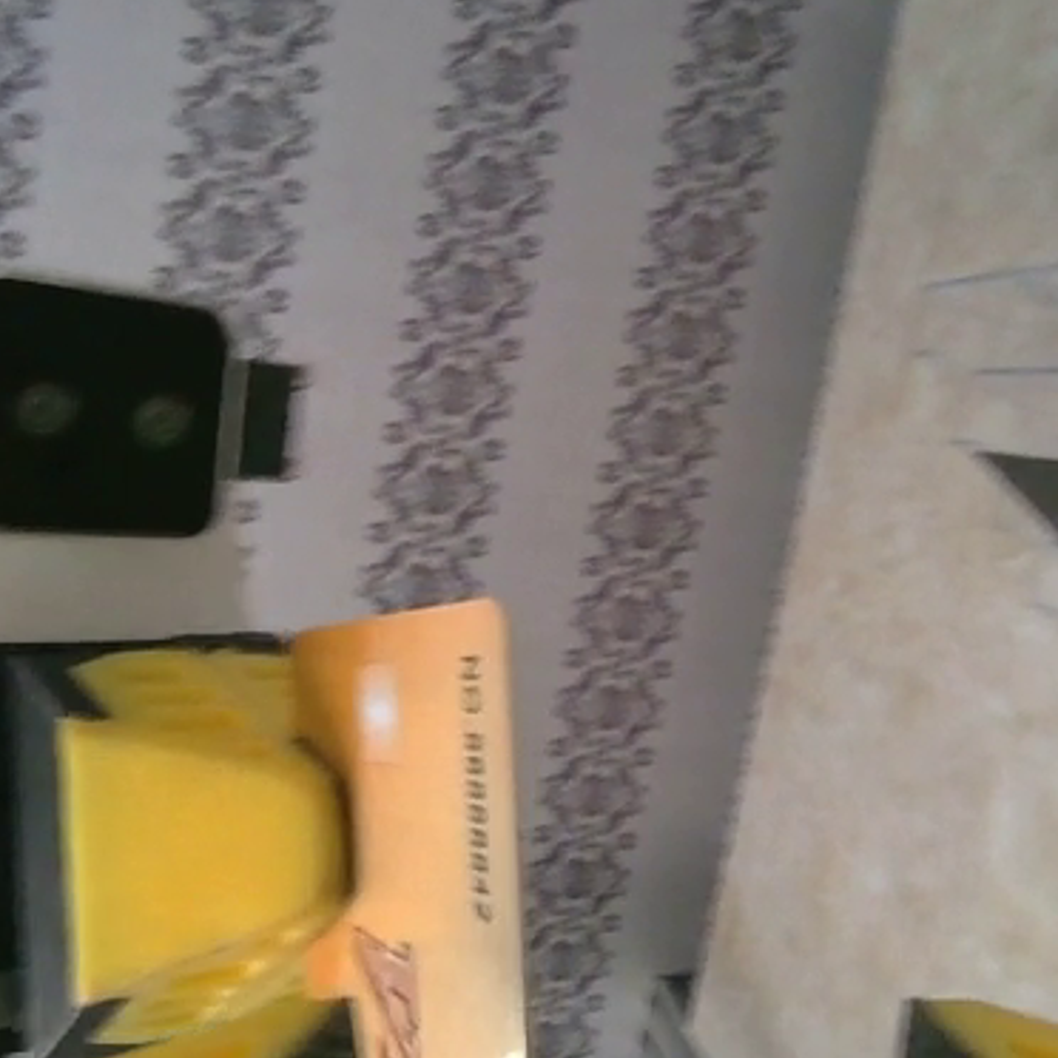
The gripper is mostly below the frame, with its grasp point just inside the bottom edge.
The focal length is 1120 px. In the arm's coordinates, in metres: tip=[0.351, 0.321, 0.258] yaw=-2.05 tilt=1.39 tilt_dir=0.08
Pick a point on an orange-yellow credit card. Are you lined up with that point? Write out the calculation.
Orange-yellow credit card: pixel (430, 934)
Where the gripper would land if it went straight down: right of the image
Offset right in the image: about -0.022 m
Offset up in the image: about 0.014 m
Image right, in the arm's axes = (cos(yaw), sin(yaw)) = (cos(-2.05), sin(-2.05)) = (-0.461, -0.887)
Image up, in the arm's axes = (-sin(yaw), cos(yaw)) = (0.887, -0.461)
Move = offset right * image right + offset up * image up = -0.022 * (-0.461, -0.887) + 0.014 * (0.887, -0.461) = (0.023, 0.013) m
Goal = tip + move = (0.351, 0.321) + (0.023, 0.013) = (0.374, 0.334) m
Distance to move = sqrt(0.023^2 + 0.013^2) = 0.026 m
Lined up (within 0.02 m)? 0.026 >= 0.02, so no
